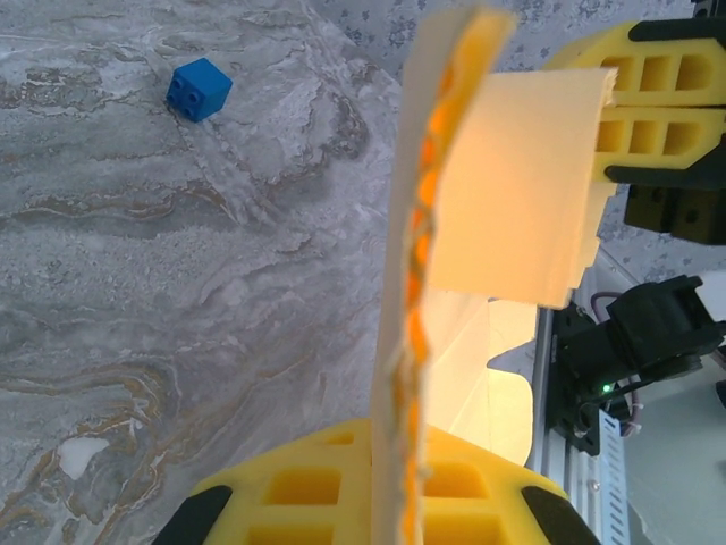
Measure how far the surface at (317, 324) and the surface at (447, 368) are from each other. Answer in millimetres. Roughly 162 mm.
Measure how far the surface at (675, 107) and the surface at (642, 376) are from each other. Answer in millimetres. Roughly 366 mm.
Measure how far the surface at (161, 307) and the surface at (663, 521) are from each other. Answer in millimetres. Roughly 539 mm.
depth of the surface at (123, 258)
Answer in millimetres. Roughly 286 mm.
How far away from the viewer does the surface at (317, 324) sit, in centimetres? Roughly 34.6 cm.
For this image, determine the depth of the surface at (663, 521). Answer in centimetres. Roughly 46.8 cm.
